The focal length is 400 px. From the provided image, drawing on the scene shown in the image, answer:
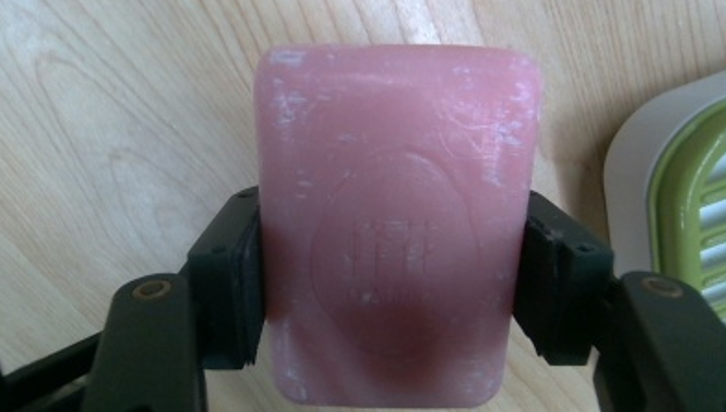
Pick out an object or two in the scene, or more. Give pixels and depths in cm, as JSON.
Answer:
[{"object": "green soap dish", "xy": [678, 181], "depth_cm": 10.0}]

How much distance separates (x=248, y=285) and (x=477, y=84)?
0.173 ft

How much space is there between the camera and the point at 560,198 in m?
0.137

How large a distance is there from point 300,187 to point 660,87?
0.405 ft

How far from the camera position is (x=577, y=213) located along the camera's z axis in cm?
13.9

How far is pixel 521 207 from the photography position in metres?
0.074

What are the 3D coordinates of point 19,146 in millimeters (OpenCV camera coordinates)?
(-100, -17, 115)

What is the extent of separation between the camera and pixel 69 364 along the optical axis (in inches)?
2.45

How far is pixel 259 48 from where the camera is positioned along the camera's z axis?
11.2cm

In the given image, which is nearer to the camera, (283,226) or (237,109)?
(283,226)

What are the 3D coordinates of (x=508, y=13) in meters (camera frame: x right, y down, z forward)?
(0.042, -0.055, 0.114)

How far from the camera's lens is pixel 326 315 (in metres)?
0.079

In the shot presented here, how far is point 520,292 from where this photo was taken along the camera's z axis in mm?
84

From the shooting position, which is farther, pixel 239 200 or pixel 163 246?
pixel 163 246

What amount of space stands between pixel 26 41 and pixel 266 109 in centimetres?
8.7

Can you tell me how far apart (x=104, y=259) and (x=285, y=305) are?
0.281 ft

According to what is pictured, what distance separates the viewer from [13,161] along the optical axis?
11.6 centimetres
